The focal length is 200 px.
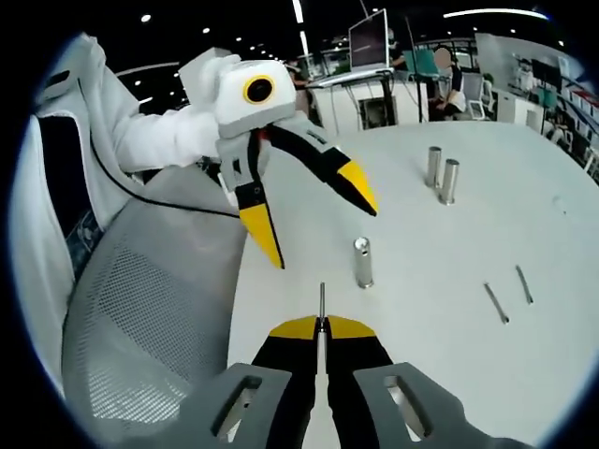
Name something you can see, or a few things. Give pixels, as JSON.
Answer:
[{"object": "monitor", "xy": [370, 38]}]

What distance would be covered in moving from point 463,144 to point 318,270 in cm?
46.1

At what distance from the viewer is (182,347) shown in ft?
0.557

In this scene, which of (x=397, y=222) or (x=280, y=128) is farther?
(x=397, y=222)

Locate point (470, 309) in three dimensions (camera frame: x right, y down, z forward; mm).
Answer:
(152, 76, 134)

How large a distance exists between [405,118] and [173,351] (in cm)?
226.1

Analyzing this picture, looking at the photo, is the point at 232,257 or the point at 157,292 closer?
the point at 157,292

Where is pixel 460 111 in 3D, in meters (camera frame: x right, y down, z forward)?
(1.640, -1.294, 1.423)

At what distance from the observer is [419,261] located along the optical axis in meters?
0.191

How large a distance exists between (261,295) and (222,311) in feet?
0.255

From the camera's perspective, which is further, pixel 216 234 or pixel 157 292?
pixel 216 234

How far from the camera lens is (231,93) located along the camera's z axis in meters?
0.122

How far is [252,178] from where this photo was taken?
151 millimetres

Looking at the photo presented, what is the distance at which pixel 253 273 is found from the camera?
24.3 centimetres

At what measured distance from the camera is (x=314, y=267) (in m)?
0.226

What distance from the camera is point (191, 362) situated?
16.6 centimetres

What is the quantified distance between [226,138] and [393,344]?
238mm

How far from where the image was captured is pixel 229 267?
10.91 inches
